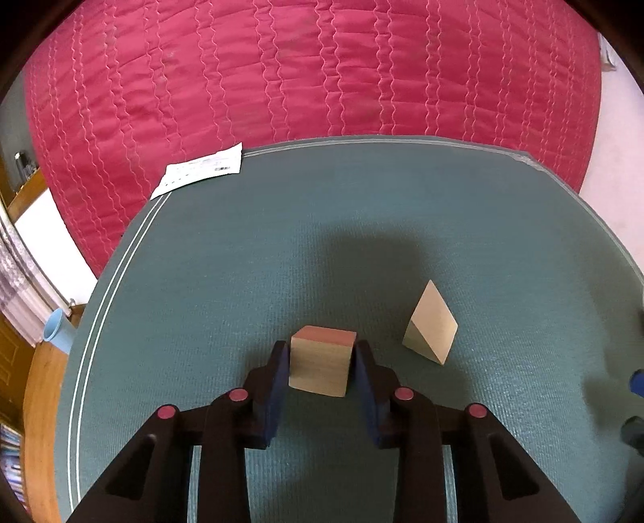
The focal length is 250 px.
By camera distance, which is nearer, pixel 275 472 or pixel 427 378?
pixel 275 472

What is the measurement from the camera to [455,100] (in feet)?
1.16

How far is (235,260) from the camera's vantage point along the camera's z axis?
18.9cm

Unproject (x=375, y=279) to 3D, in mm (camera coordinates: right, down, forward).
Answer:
(35, -3, 168)

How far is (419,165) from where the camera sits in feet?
0.95

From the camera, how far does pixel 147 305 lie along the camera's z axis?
0.17m

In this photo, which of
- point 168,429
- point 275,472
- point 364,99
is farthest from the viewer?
point 364,99

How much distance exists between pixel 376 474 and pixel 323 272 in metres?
0.13

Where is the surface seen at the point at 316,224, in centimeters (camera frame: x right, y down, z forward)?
(-0.7, -5.1, 21.1)

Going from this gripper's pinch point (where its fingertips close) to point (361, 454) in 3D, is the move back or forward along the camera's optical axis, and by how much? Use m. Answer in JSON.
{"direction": "back", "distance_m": 0.032}

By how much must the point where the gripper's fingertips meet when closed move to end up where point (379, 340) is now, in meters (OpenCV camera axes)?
(0.032, -0.002, 0.008)

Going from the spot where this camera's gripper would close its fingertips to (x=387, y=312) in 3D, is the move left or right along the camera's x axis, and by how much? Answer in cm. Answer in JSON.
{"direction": "right", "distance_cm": 3.9}

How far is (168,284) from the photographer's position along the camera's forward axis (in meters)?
0.18

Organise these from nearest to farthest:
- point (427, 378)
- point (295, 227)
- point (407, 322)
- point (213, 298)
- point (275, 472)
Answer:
point (275, 472), point (427, 378), point (407, 322), point (213, 298), point (295, 227)

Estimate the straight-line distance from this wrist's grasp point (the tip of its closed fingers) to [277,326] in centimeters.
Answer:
3.5

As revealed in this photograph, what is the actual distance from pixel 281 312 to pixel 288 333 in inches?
0.64

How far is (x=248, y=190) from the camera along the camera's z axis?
26.6 centimetres

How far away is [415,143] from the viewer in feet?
1.16

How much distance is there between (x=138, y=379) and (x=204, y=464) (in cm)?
12.5

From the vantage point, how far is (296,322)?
15.0 cm

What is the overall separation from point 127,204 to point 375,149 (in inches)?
20.47

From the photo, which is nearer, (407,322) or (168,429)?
(168,429)

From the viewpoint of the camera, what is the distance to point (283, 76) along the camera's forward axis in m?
0.31

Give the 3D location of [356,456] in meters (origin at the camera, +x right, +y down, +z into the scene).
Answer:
(0.015, 0.083, 0.098)

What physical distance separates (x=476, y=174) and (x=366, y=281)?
0.871 feet

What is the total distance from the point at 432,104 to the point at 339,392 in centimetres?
52.1

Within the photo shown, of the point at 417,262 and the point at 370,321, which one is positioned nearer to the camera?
the point at 370,321
